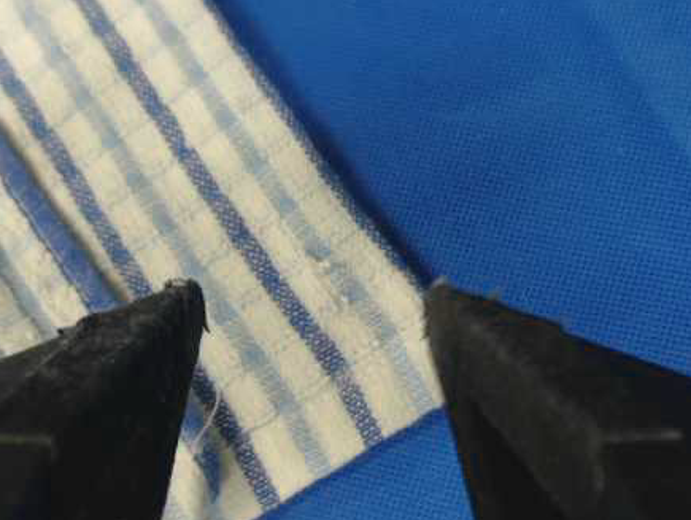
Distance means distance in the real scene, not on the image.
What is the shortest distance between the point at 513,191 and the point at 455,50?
39 millimetres

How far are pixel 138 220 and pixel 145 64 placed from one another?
40mm

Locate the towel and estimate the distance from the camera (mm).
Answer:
(37, 139), 258 mm

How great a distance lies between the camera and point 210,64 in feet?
0.841

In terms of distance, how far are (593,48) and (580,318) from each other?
0.217ft

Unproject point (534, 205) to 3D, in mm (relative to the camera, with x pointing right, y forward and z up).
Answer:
(45, 249, 13)

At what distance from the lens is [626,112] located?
0.823ft

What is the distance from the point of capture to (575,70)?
0.254 m

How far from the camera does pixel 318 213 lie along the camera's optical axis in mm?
249

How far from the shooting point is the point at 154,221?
0.252 meters

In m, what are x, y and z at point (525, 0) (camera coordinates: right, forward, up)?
(0.044, 0.258, 0.064)

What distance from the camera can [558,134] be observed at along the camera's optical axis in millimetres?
251

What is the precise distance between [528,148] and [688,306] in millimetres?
52

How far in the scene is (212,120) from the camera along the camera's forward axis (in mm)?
255

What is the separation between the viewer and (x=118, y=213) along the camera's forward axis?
254 millimetres
